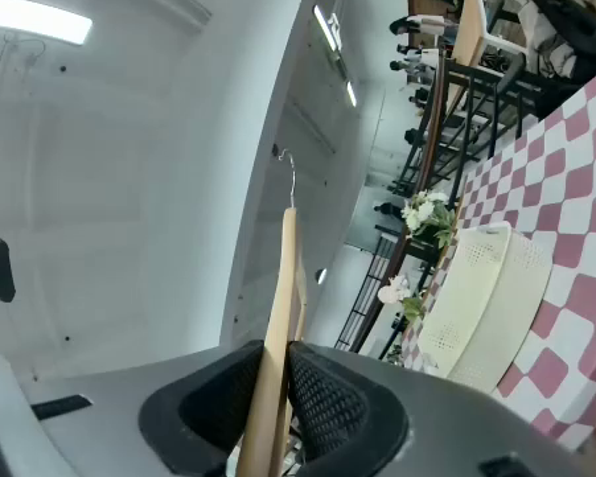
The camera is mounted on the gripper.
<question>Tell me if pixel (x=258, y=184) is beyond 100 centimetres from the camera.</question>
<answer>Yes.</answer>
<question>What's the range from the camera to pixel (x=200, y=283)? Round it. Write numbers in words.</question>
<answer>One hundred eighty-five centimetres.</answer>
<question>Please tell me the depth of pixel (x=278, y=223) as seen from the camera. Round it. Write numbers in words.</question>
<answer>Four hundred forty-six centimetres.</answer>
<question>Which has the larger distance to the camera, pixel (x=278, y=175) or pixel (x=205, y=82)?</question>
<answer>Pixel (x=278, y=175).</answer>
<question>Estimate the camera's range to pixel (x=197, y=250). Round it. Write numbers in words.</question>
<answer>One hundred eighty-one centimetres.</answer>
